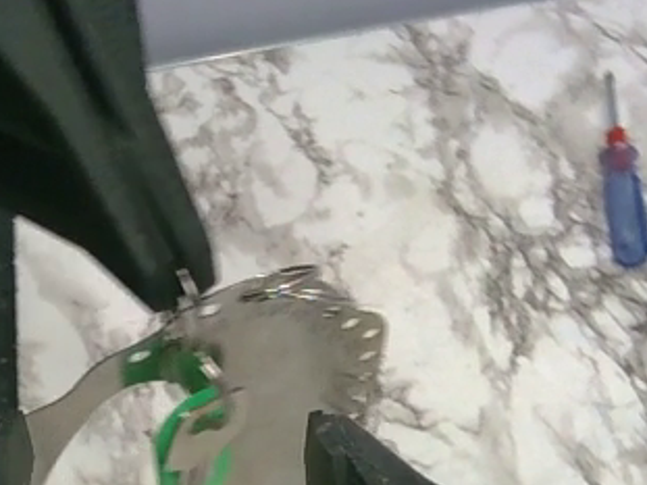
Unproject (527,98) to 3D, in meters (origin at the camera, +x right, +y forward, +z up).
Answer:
(0.152, 0.665, 0.107)

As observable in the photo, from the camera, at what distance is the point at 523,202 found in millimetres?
581

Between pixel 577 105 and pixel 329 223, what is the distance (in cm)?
22.4

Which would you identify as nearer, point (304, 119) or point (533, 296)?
point (533, 296)

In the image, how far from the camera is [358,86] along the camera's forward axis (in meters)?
0.68

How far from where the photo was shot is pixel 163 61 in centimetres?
76.7

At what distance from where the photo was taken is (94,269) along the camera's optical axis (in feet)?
1.76

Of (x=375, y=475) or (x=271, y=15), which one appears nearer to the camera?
(x=375, y=475)

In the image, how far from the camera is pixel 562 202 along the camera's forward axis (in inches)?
22.89

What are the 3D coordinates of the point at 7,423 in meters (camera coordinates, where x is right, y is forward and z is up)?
(-0.052, 0.127, -0.030)

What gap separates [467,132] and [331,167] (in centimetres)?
10.6

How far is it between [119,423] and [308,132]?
0.934 ft

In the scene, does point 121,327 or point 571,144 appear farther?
point 571,144

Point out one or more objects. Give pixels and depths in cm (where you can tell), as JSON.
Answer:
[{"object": "keyring", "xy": [304, 373]}, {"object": "green-headed key", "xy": [190, 423], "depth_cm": 18.6}]

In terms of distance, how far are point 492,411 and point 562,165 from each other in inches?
8.66

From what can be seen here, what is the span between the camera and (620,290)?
0.53m

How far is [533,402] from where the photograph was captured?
466 millimetres

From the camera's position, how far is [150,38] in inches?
29.47
